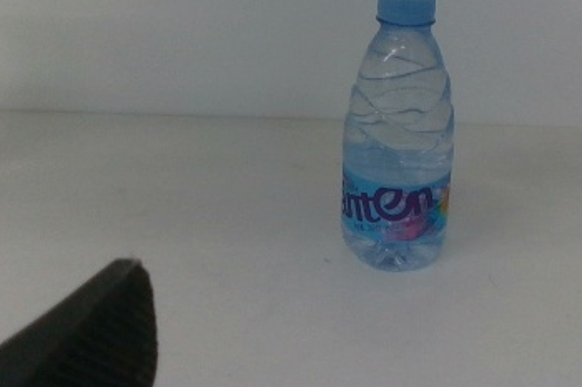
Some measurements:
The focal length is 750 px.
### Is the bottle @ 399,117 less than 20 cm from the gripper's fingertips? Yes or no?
No.

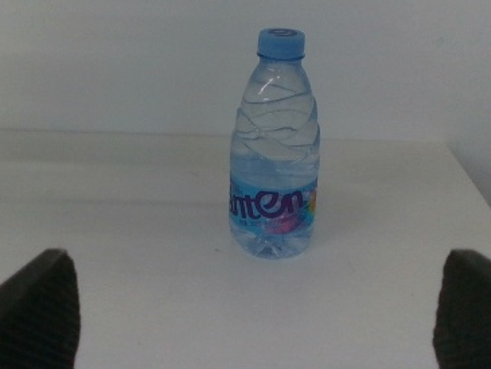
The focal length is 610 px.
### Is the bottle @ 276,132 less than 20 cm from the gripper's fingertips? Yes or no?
No.

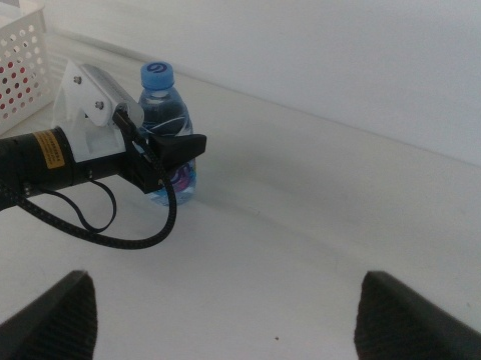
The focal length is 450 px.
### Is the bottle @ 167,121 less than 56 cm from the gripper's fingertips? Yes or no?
Yes.

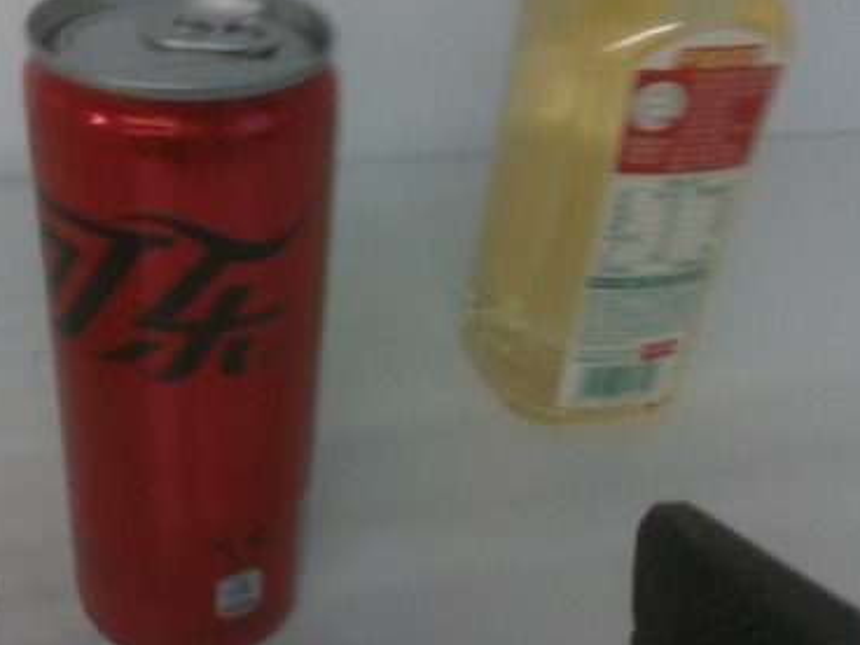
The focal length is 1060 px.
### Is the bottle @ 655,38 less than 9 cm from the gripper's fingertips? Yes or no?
No.

